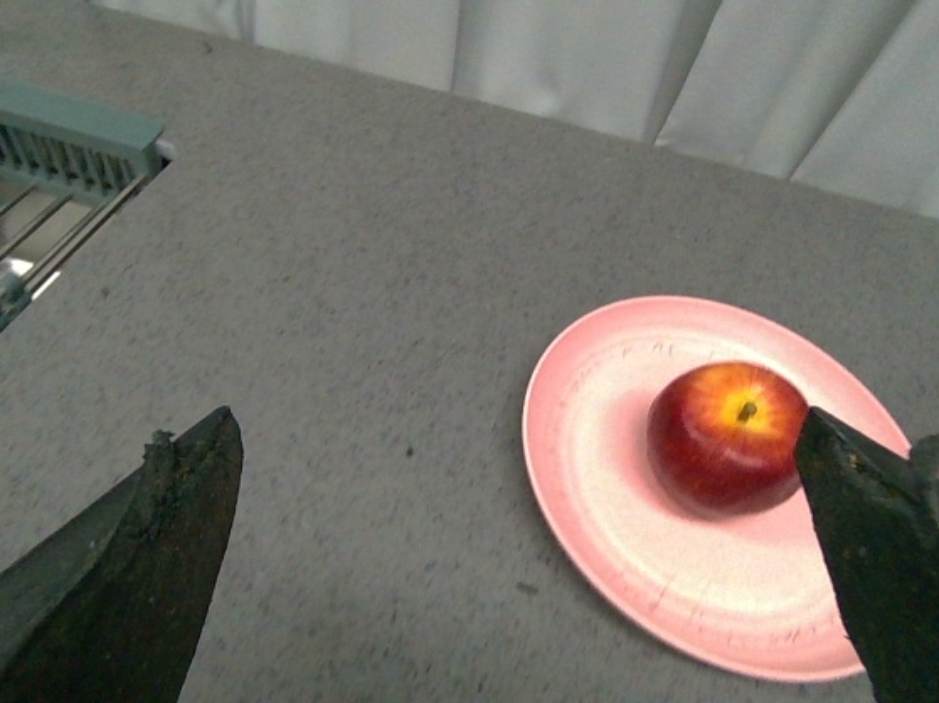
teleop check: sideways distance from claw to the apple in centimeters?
right by 12.3

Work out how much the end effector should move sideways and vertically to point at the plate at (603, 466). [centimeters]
right by 7.6 / down by 19.8

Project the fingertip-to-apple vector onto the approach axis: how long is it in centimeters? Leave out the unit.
16.9

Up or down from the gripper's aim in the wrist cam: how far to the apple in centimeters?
down by 14.5

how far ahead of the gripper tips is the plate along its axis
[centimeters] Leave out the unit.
20.3

